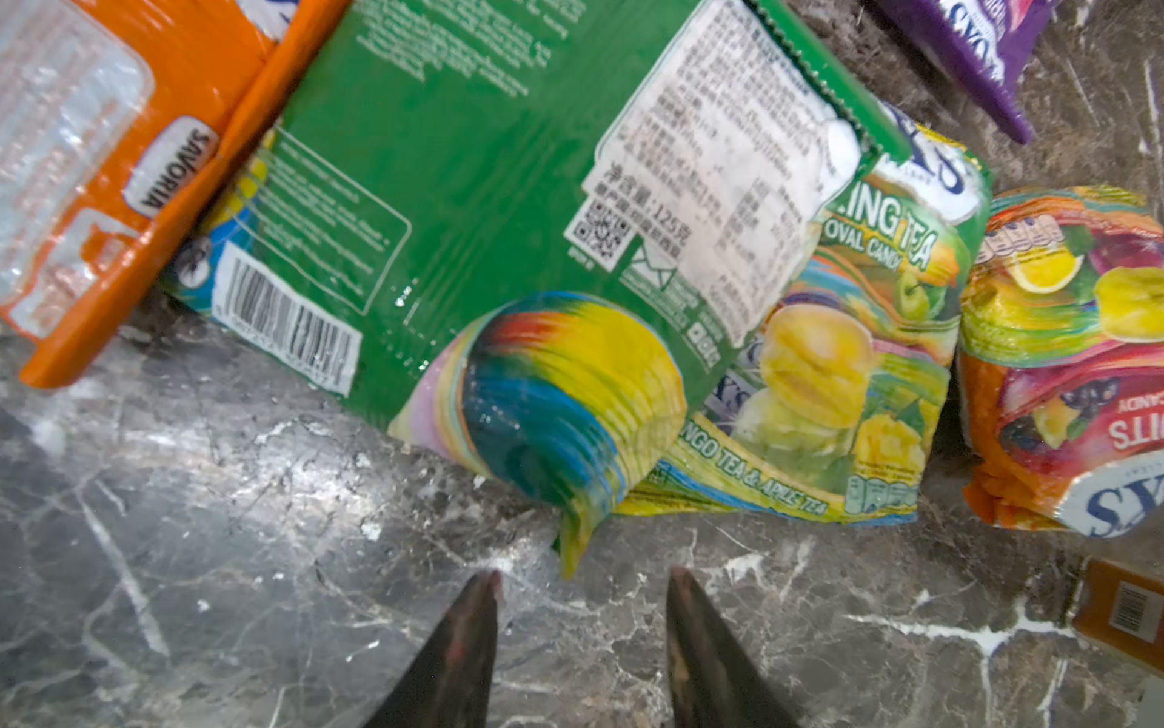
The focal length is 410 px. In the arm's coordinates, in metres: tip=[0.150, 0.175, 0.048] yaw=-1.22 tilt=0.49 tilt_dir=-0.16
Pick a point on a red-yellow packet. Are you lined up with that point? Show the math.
Red-yellow packet: pixel (1061, 360)
Where the gripper would land: (568, 572)
Error right in the picture ~ 0.195 m
Error up in the picture ~ 0.048 m
Picture right, in the arm's axes = (cos(yaw), sin(yaw)) = (cos(-1.22), sin(-1.22)) = (0.344, -0.939)
Picture up, in the arm's axes = (-sin(yaw), cos(yaw)) = (0.939, 0.344)
Move = error right * picture right + error up * picture up = 0.195 * (0.344, -0.939) + 0.048 * (0.939, 0.344) = (0.112, -0.167) m
Target = tip + move = (0.150, 0.175) + (0.112, -0.167) = (0.262, 0.008) m
Length of the move = sqrt(0.112**2 + (-0.167)**2) = 0.201 m
Lined up (within 0.02 m)? 0.201 >= 0.02, so no
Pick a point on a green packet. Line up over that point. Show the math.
Green packet: pixel (806, 441)
Where the gripper would land: (568, 572)
Error right in the picture ~ 0.076 m
Error up in the picture ~ 0.027 m
Picture right, in the arm's axes = (cos(yaw), sin(yaw)) = (cos(-1.22), sin(-1.22)) = (0.344, -0.939)
Picture up, in the arm's axes = (-sin(yaw), cos(yaw)) = (0.939, 0.344)
Move = error right * picture right + error up * picture up = 0.076 * (0.344, -0.939) + 0.027 * (0.939, 0.344) = (0.051, -0.062) m
Target = tip + move = (0.150, 0.175) + (0.051, -0.062) = (0.201, 0.113) m
Length of the move = sqrt(0.051**2 + (-0.062)**2) = 0.080 m
Lined up before moving (within 0.02 m)? 0.080 >= 0.02, so no
